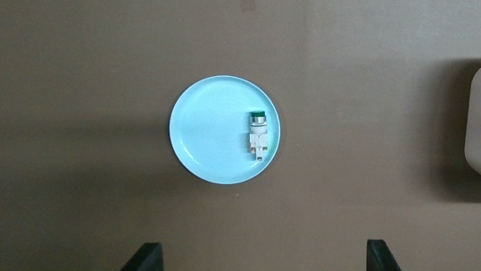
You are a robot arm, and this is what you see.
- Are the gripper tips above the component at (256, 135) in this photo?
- nope
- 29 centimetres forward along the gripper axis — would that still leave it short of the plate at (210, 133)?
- yep
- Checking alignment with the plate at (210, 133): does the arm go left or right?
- left
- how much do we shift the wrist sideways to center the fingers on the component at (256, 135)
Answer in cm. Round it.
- left 4 centimetres
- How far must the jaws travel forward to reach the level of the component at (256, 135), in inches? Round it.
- around 16 inches
